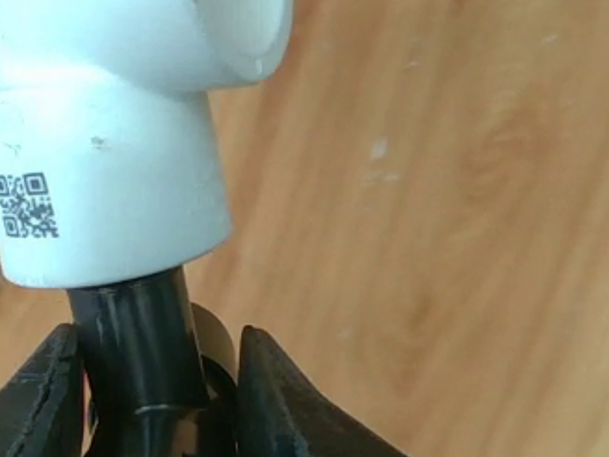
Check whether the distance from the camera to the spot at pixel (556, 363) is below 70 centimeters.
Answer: yes
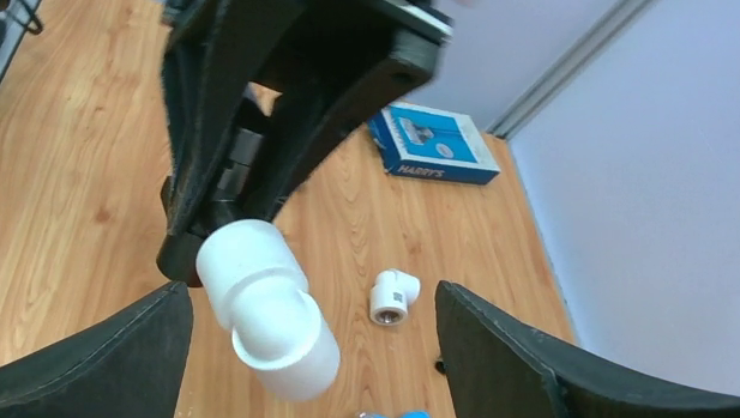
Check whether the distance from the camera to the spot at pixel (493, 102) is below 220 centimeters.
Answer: yes
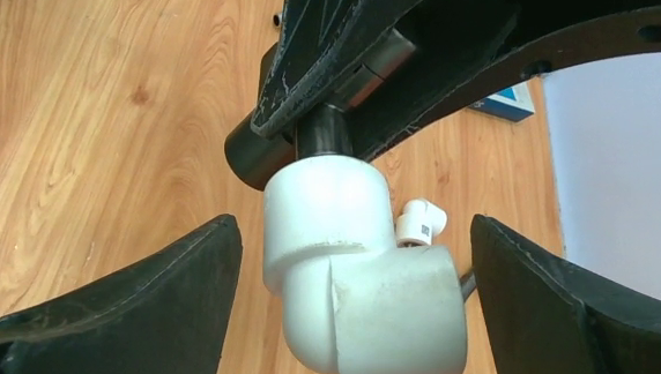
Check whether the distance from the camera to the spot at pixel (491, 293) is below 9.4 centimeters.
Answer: no
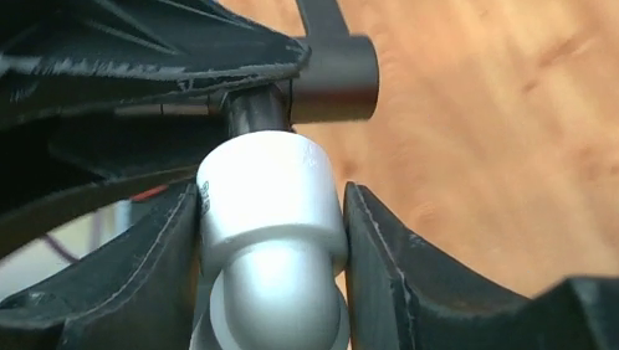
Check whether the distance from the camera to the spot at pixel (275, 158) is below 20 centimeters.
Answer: yes
